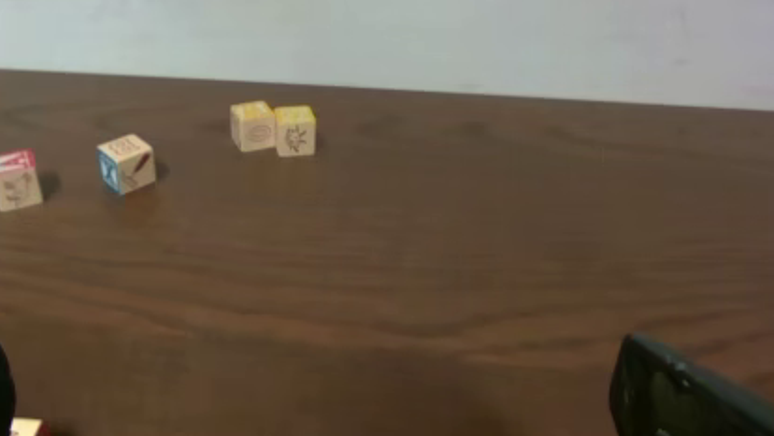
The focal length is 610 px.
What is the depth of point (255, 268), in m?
0.370
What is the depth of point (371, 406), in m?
0.287
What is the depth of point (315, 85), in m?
0.601
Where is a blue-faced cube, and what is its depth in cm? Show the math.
Pixel: (124, 154)
Edges: (101, 172), (153, 155)
Size in the image = sqrt((153 - 101)^2 + (172 - 155)^2) = 55 px
Real size: about 3.8 cm
Distance = focal length * real size / size in the image = 610 * 3.8 / 55 = 42.1 cm
